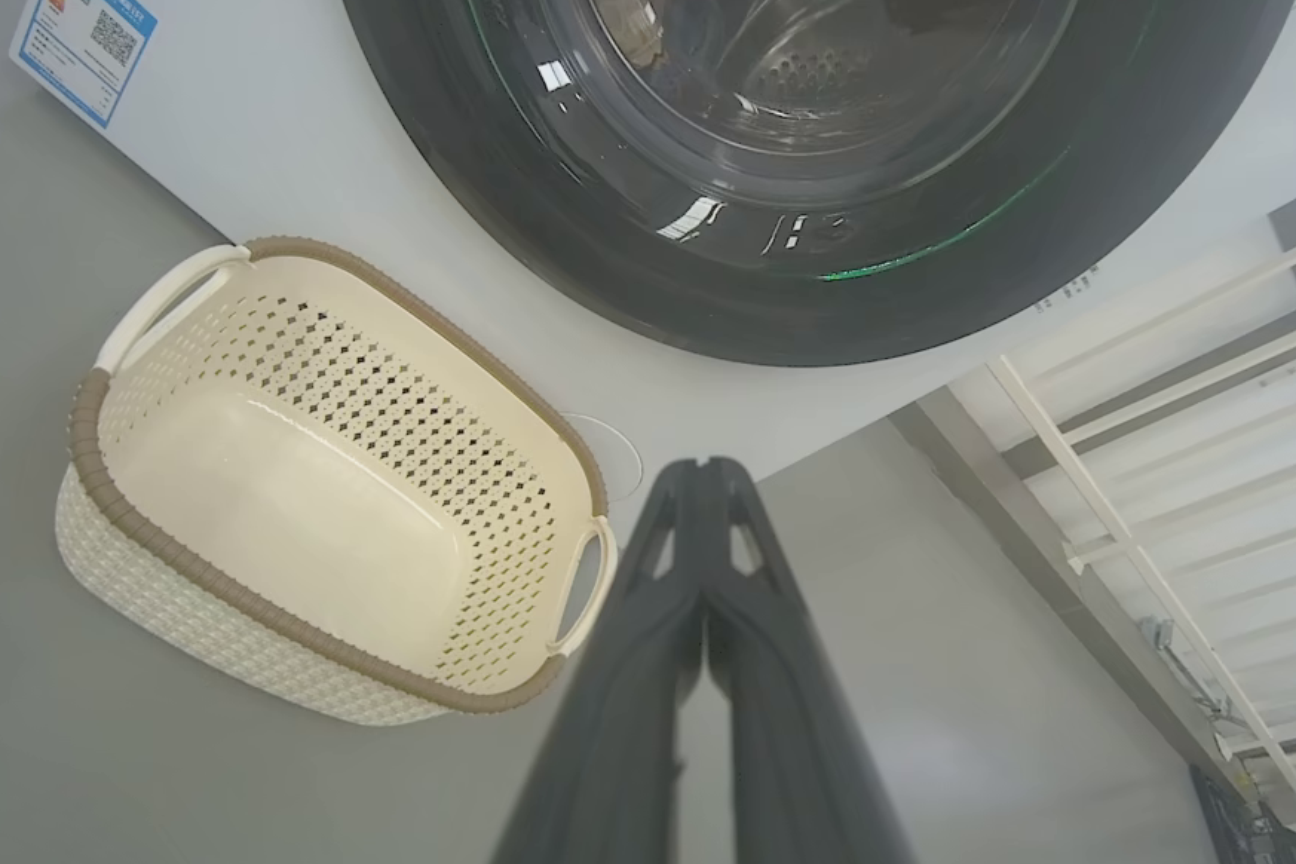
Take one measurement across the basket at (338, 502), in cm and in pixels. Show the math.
True size ~ 23.3 cm
Opposite edges: (234, 676), (446, 322)
Size in the image = sqrt((446 - 234)**2 + (676 - 322)**2) = 413 px
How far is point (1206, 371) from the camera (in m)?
1.40
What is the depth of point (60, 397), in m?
0.42
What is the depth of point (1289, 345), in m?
1.31
